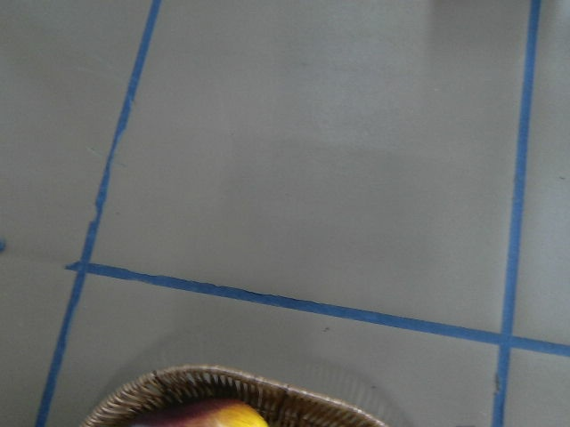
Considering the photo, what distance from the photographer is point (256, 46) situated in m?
0.437

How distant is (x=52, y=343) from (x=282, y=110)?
1.045ft

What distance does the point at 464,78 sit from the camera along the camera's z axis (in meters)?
0.417

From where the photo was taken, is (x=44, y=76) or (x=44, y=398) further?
(x=44, y=76)

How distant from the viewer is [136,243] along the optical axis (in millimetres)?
404

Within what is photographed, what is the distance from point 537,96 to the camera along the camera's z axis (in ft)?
1.342

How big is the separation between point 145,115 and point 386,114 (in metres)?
0.247

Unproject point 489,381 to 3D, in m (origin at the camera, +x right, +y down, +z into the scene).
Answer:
(0.180, 0.150, 0.364)

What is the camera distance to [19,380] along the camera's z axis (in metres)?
0.386

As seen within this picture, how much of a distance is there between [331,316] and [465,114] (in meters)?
0.239

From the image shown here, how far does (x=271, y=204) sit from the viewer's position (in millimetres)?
404

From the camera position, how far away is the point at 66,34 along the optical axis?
1.485ft

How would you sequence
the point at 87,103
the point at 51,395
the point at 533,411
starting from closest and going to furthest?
the point at 533,411 < the point at 51,395 < the point at 87,103

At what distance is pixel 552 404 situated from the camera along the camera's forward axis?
35.8cm

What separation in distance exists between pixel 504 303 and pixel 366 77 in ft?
0.838

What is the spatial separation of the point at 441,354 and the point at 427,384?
2.9 centimetres

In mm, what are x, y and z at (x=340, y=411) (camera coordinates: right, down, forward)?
(44, 159, 329)

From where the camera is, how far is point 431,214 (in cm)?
39.4

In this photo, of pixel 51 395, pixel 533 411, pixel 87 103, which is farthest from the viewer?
pixel 87 103

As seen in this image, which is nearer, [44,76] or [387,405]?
[387,405]

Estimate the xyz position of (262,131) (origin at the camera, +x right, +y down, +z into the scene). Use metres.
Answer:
(-0.024, -0.083, 0.419)

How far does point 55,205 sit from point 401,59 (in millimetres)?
383

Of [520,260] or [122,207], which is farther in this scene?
[122,207]
